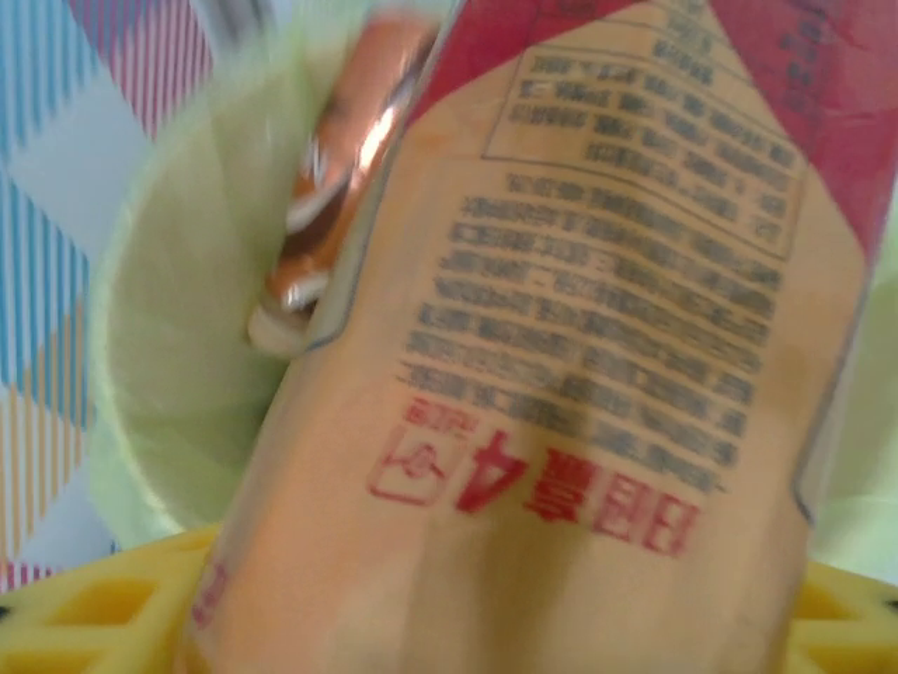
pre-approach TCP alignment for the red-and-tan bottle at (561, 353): Right: 1.1 cm / up: 4.8 cm.
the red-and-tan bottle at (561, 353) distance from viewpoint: 5.3 cm.
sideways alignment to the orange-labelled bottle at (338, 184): Left: 4.2 cm.
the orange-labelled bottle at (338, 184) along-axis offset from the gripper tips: 16.2 cm.
